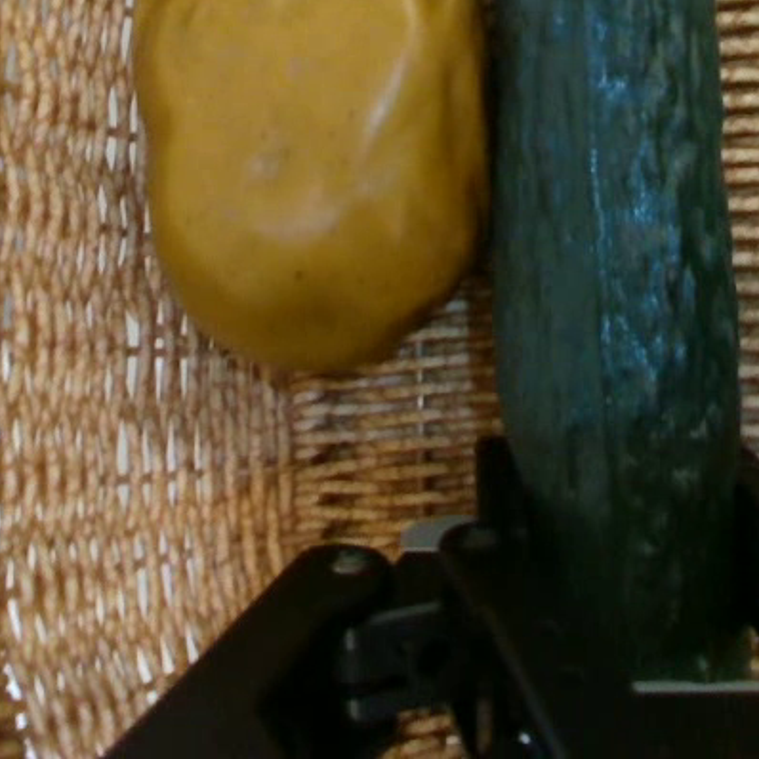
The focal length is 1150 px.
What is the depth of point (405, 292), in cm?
17.9
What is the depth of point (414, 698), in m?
0.134
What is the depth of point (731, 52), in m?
0.207
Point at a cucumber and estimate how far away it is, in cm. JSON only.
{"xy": [609, 224], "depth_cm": 15.3}
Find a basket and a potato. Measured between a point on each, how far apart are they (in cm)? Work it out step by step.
Basket: at (77, 475), depth ~ 19.9 cm
Potato: at (307, 111), depth ~ 17.0 cm
Gap in the image plane ~ 7.1 cm
Depth gap = 19.9 - 17.0 = 2.9 cm
Distance = sqrt(gap in the image plane**2 + depth gap**2) = sqrt(7.1**2 + 2.9**2) = 7.7 cm
